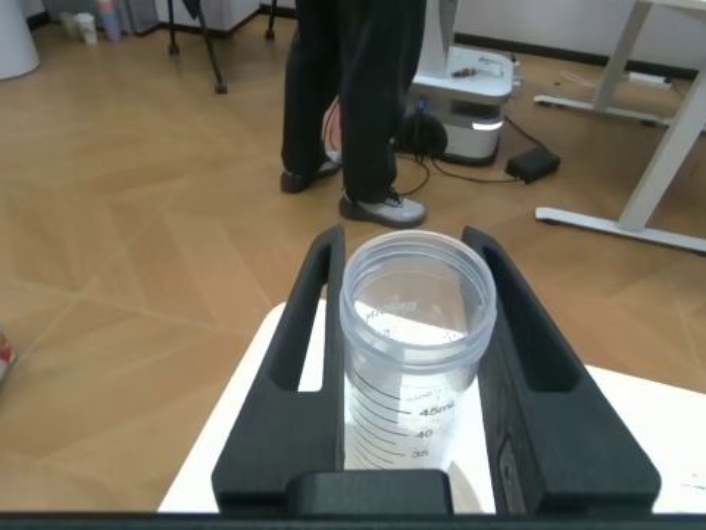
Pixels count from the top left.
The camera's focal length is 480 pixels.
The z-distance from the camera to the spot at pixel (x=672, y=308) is 1.31 metres.
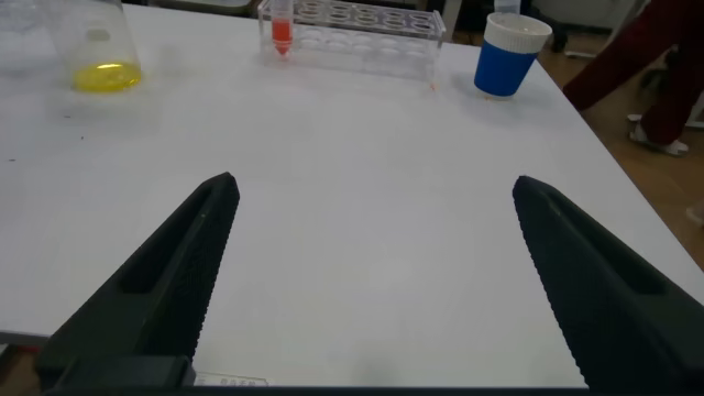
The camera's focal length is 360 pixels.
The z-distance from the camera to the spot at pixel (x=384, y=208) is 0.32 metres.
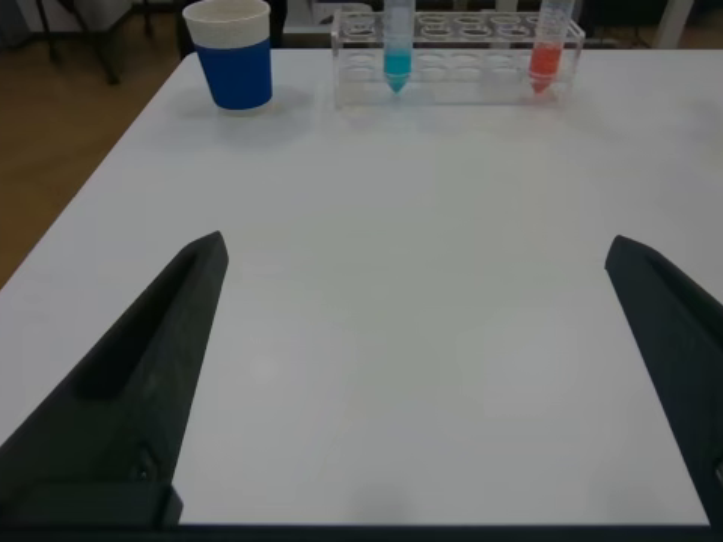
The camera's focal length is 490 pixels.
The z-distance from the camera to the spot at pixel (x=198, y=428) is 0.25 metres.
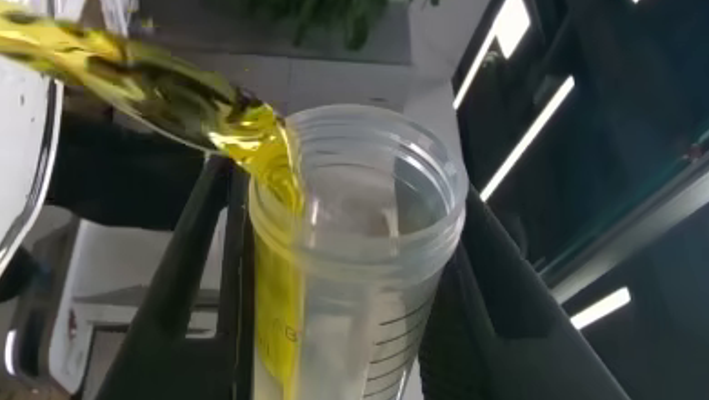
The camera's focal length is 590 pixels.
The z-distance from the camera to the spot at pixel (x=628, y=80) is 4.58 metres.
